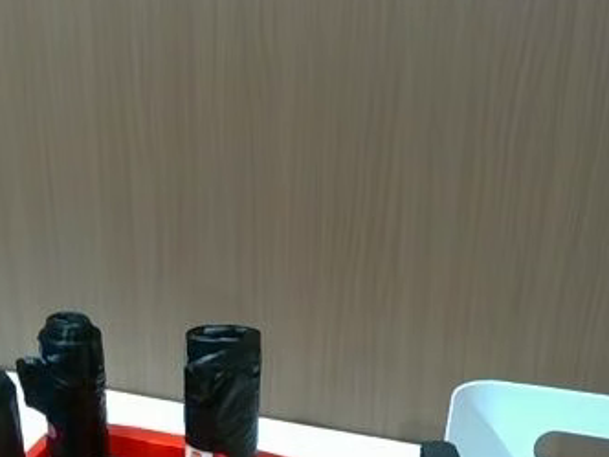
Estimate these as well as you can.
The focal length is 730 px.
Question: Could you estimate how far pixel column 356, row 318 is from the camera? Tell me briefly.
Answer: Depth: 59.9 cm.

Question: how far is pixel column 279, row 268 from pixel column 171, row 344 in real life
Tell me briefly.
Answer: Somewhere around 13.1 cm.

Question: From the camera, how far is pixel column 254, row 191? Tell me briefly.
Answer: It's 58.9 cm away.

